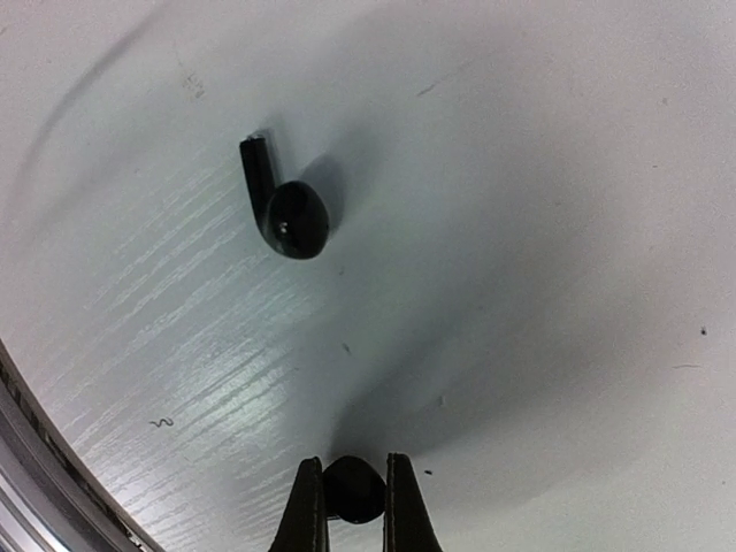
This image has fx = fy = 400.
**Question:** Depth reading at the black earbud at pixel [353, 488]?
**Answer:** 7.8 cm.

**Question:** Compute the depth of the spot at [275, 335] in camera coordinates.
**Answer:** 9.5 cm.

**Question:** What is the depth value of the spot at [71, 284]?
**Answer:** 9.5 cm.

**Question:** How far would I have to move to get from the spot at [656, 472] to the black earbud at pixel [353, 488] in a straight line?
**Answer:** 11.1 cm.

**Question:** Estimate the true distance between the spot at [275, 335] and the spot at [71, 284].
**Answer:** 6.5 cm.

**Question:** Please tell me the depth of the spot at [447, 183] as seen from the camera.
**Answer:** 8.9 cm.

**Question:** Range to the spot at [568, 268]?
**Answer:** 9.2 cm.

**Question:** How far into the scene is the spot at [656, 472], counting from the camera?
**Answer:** 10.1 cm.

